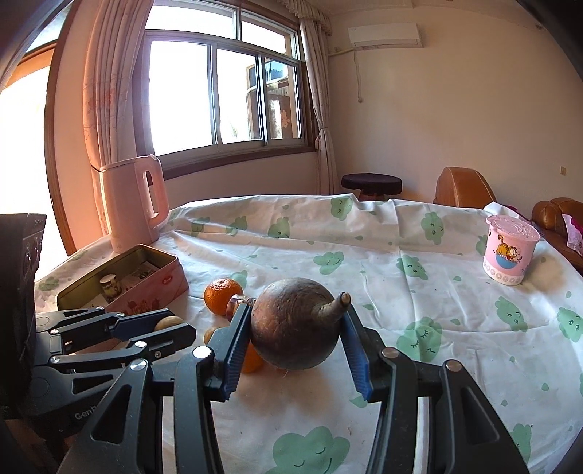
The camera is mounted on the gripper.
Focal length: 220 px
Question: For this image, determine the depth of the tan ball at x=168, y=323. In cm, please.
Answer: Roughly 14.7cm.

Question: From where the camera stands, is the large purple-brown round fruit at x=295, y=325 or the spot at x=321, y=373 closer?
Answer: The large purple-brown round fruit at x=295, y=325 is nearer the lens.

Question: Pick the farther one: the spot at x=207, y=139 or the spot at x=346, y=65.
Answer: The spot at x=346, y=65 is farther.

